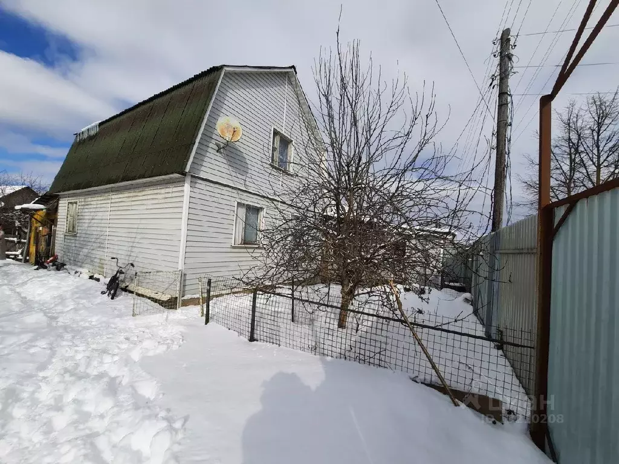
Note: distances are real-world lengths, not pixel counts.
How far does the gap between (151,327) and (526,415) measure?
5.45 metres

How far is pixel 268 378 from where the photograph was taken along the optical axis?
10.5ft

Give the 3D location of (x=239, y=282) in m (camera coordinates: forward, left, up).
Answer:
(7.71, 2.01, -1.46)

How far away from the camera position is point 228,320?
5.35 metres

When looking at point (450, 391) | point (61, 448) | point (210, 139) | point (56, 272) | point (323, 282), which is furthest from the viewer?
point (56, 272)

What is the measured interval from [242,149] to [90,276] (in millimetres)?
6328

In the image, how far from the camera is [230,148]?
7688mm

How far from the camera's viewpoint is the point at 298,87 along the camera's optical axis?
33.2 feet

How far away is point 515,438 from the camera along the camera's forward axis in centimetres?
244

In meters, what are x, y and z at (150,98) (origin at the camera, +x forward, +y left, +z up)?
(8.73, 5.18, 4.35)

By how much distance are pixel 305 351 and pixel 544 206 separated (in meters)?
3.40

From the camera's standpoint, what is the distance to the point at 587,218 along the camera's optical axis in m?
2.05

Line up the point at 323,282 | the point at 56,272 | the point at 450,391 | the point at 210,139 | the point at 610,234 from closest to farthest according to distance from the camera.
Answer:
1. the point at 610,234
2. the point at 450,391
3. the point at 323,282
4. the point at 210,139
5. the point at 56,272

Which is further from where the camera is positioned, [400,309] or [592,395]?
[400,309]

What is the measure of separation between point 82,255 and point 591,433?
504 inches

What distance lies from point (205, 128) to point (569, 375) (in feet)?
25.3

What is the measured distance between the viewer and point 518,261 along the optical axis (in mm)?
3994

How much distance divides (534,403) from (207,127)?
7819 mm

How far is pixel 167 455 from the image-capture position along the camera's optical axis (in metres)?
2.11

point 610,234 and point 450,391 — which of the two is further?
point 450,391

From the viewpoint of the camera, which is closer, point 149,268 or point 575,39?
point 575,39

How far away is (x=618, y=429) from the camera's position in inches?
64.8

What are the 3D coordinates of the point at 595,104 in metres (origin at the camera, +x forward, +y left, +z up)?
(16.91, -18.06, 8.08)
